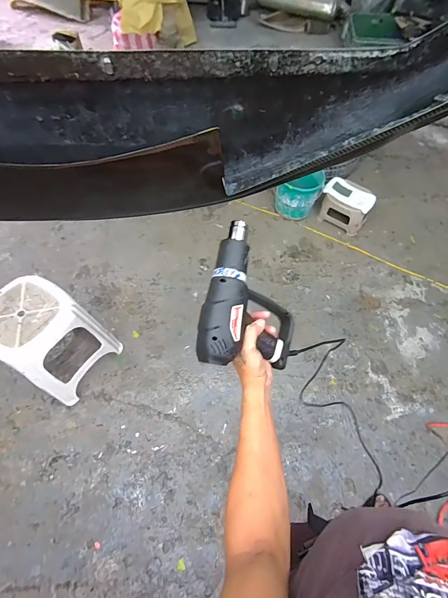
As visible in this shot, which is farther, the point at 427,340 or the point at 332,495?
the point at 427,340

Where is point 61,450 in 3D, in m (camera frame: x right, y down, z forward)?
(-0.695, 0.659, 1.475)

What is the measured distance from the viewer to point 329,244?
6.598 ft

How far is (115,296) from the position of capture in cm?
182.9

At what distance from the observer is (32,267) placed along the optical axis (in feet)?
6.196

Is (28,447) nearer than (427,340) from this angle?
Yes

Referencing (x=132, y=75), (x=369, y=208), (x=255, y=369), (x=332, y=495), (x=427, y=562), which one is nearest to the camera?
(x=427, y=562)

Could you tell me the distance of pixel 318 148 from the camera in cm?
56.9

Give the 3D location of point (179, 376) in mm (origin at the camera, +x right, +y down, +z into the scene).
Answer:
(-206, 374, 1610)

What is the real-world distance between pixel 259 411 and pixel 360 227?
1750mm

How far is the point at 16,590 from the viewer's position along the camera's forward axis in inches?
50.19

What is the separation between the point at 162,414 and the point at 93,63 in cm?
136.7

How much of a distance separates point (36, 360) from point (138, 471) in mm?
613

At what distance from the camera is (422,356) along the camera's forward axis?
161.6 cm

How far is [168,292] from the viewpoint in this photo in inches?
71.82

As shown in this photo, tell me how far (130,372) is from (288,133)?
1.349 m

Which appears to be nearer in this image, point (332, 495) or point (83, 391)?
point (332, 495)

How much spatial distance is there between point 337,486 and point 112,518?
3.033 feet

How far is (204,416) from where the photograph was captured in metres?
1.503

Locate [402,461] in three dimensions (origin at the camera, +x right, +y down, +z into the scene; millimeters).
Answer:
(789, 718, 1383)

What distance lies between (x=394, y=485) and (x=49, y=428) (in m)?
1.522

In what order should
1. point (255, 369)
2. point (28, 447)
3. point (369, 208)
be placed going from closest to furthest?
point (255, 369), point (28, 447), point (369, 208)

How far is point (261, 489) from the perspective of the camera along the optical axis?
1.450 ft
